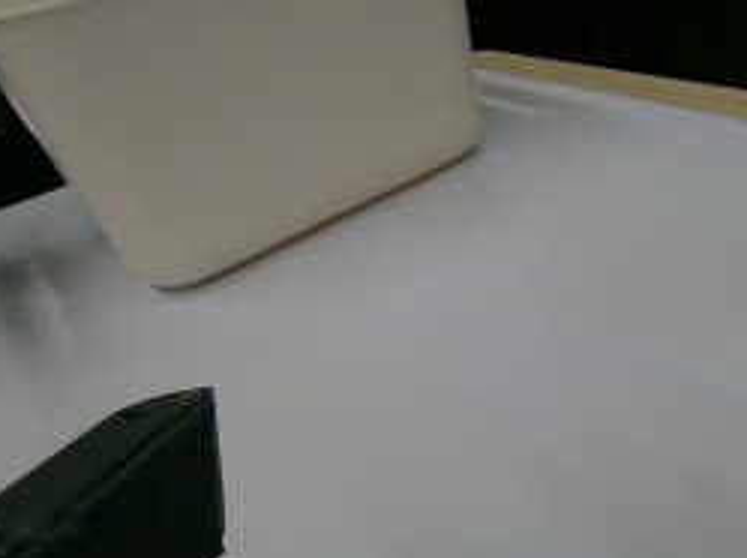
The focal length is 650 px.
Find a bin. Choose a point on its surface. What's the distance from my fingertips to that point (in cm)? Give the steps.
Where the fingertips would meet: at (524, 397), depth ≈ 11.2 cm
Bin: at (229, 115), depth ≈ 32.7 cm
Ahead = object depth - fingertip depth = 32.7 - 11.2 = 21.5 cm
Right of the fingertips ≈ -13.1 cm
Down from the fingertips ≈ -12.9 cm
Straight-line distance = sqrt(ahead^2 + right^2 + down^2) = sqrt(21.5^2 + (-13.1)^2 + (-12.9)^2) = 28.3 cm
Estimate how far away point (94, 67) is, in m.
0.28
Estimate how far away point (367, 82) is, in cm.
36.4
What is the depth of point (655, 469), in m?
0.21
